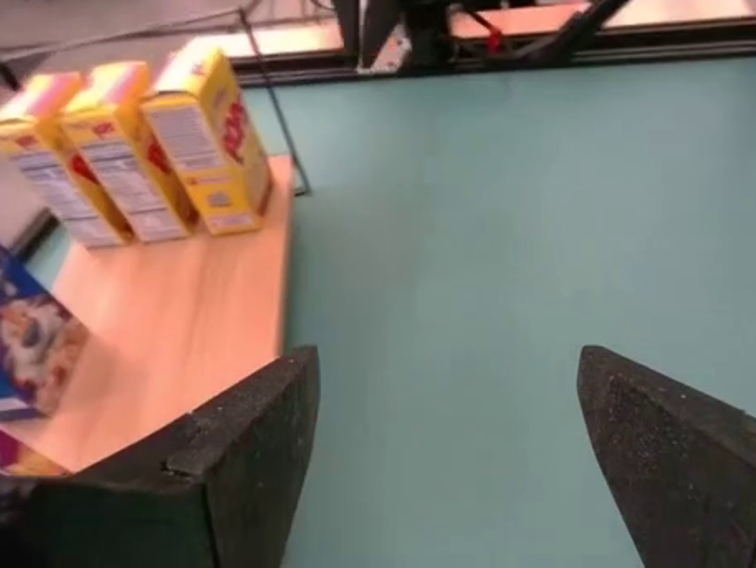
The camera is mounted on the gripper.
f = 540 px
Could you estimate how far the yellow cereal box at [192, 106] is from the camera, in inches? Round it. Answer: Somewhere near 14 inches.
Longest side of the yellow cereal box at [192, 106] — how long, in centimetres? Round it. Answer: close to 13 centimetres
